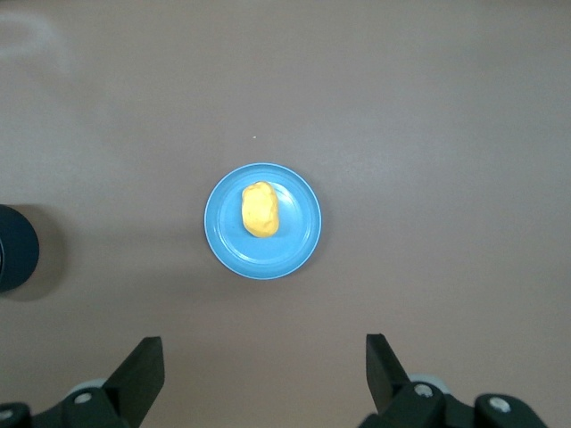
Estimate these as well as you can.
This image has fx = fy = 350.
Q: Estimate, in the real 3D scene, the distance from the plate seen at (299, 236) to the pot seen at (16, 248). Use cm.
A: 46.5 cm
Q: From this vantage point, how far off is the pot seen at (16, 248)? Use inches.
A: 22.0 in
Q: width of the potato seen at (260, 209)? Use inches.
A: 2.4 in
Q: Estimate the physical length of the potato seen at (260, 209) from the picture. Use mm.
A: 91 mm
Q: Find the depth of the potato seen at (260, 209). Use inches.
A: 21.9 in
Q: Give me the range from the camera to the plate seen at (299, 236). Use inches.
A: 23.4 in
